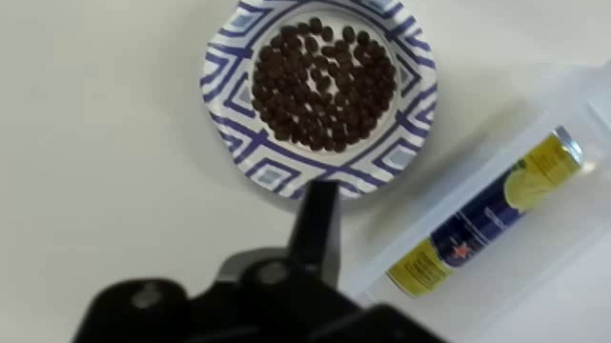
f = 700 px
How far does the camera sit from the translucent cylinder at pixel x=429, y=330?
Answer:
no translucent cylinder visible
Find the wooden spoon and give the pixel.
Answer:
can't see any wooden spoon
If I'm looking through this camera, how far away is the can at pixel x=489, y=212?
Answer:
0.434 meters
